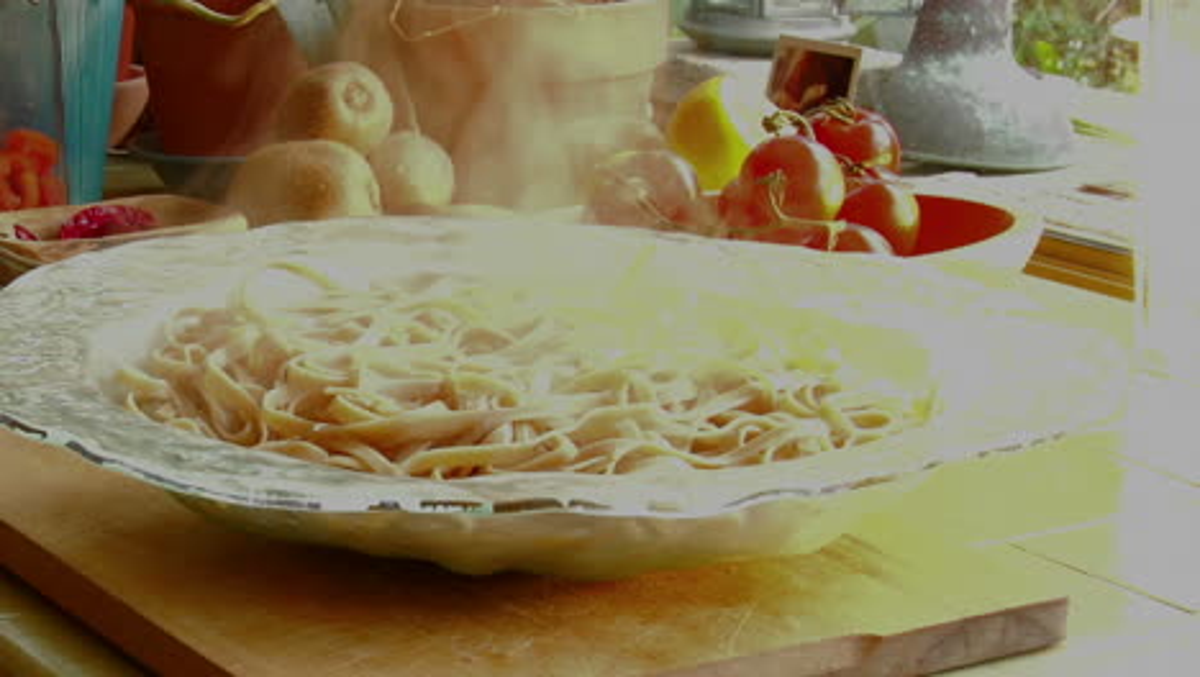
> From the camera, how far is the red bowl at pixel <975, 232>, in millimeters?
I'd estimate 1387 mm.
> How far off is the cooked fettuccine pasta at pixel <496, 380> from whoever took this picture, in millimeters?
Maybe 1048 mm.
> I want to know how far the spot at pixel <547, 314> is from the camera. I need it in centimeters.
Looks like 112.4 cm.
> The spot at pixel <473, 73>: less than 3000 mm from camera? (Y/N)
Y
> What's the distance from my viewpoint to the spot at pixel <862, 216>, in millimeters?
I'd say 1359 mm.
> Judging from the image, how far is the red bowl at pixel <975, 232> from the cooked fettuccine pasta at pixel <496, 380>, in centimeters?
Best guess: 40.2 cm.
